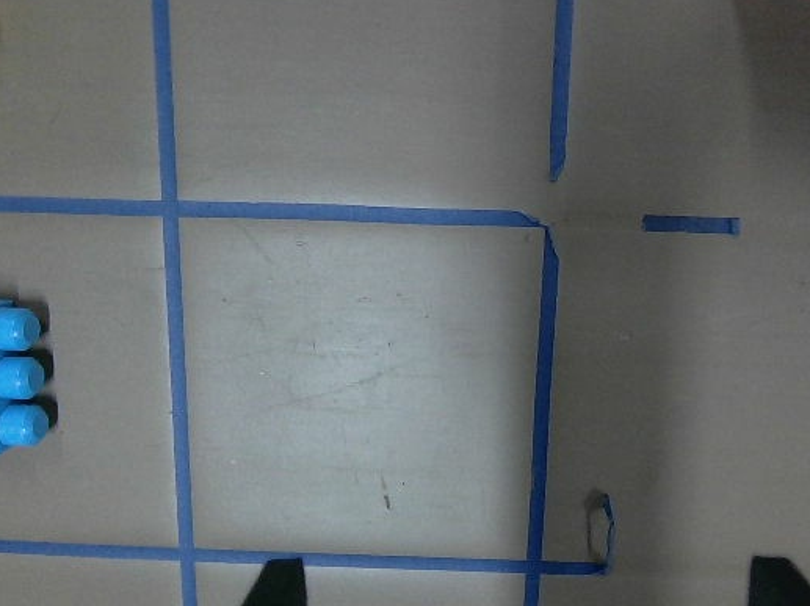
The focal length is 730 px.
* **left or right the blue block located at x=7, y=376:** left
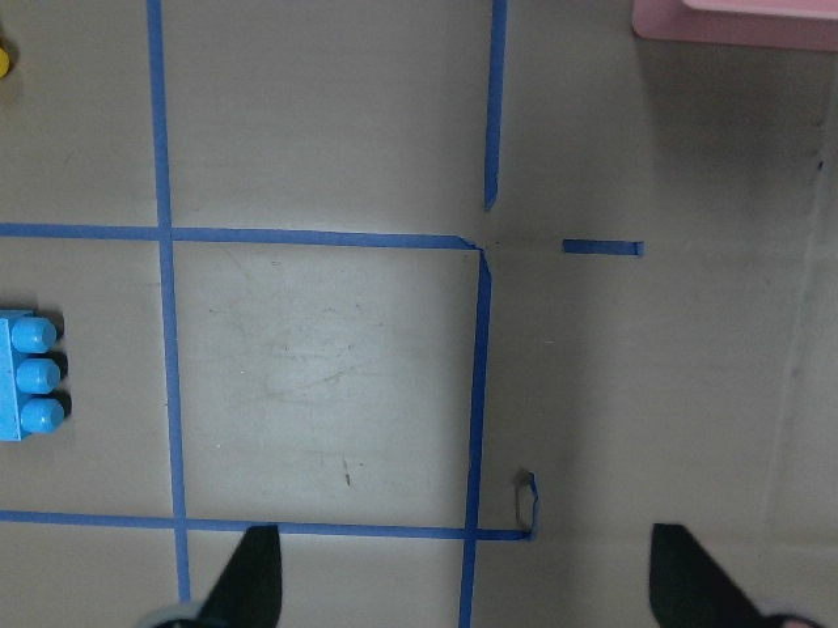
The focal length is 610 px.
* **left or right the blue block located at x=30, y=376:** left
